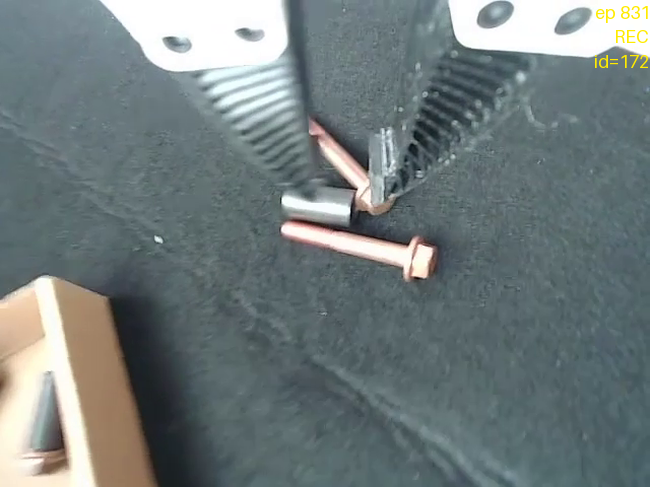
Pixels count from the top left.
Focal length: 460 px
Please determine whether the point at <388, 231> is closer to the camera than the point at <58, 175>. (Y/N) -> Y.
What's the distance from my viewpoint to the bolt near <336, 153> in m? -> 0.224 metres.
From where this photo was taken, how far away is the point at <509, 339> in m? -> 0.203 metres.
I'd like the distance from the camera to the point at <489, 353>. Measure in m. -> 0.204 metres.
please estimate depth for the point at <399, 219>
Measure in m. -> 0.222 metres.
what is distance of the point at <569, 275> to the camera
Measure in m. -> 0.203 metres.
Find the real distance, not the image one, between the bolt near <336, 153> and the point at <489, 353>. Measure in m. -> 0.117 metres.
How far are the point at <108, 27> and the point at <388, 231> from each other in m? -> 0.213 metres.
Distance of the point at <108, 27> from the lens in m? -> 0.279 metres.
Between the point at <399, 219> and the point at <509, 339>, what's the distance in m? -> 0.073 metres.
